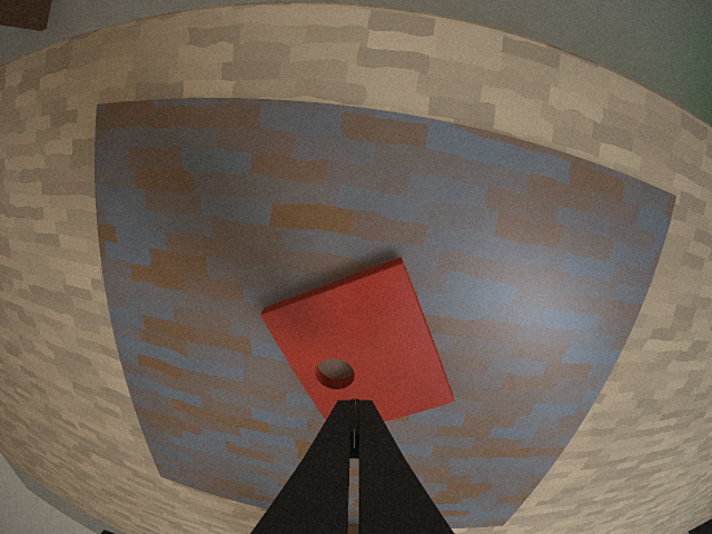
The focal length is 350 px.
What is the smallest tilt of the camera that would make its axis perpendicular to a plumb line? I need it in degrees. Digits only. 69
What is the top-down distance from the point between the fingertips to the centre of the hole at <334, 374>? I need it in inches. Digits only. 0.7
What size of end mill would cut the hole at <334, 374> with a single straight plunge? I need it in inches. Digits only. 0.9
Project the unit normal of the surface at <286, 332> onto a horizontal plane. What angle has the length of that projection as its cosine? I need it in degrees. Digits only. 90
